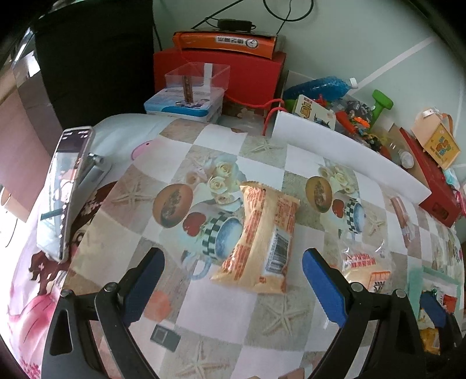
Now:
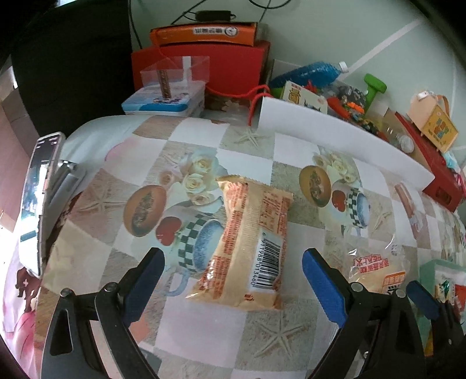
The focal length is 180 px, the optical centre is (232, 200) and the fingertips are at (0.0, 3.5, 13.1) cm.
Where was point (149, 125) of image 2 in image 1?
[174, 128]
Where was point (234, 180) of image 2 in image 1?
[254, 186]
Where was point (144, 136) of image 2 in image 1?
[171, 138]
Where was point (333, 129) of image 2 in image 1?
[339, 144]
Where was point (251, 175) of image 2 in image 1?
[266, 182]
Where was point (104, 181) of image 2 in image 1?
[135, 176]
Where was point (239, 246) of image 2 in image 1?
[258, 238]
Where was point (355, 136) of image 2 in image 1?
[357, 151]
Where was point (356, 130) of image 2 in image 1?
[359, 146]
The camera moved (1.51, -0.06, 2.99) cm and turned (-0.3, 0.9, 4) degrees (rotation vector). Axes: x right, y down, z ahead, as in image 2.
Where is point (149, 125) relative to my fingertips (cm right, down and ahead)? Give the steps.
Match in image 1: (174, 128)
Lens distortion: too large to triangulate
Depth ≈ 20.4 cm
Right of the camera ≈ -11.0 cm
Down from the camera ≈ -9.9 cm
Offset = (right, down, depth) − fingertips = (-11.0, -9.9, 20.4) − (0.0, 3.5, 13.1) = (-11.0, -13.4, 7.3) cm
Between the fingers? no
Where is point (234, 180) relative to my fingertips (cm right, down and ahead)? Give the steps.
Match in image 1: (254, 186)
Lens distortion: small
Without the rotation = (254, 186) rotated by (0.3, -0.9, -4) degrees = (250, 184)
Shift in x = 250 − 234 = 16 px
Pixels from centre = 250 − 232 = 18 px
Depth = (focal length × move right − pixels from centre × move ahead) ÷ shift = (180 × 1.51 − 18 × 2.99) ÷ 16 = (271.8 − 53.82) ÷ 16 = 217.98 ÷ 16 = 13.6 cm
Right of the camera = (x − centre x) × depth ÷ focal length = (234 − 232) × 13.6 ÷ 180 = 0.2 cm
Down from the camera = (y − centre y) × depth ÷ focal length = (180 − 200) × 13.6 ÷ 180 = -1.5 cm
Offset = (right, down, depth) − fingertips = (0.2, -1.5, 13.6) − (0.0, 3.5, 13.1) = (0.2, -5.0, 0.5) cm
Between the fingers? no
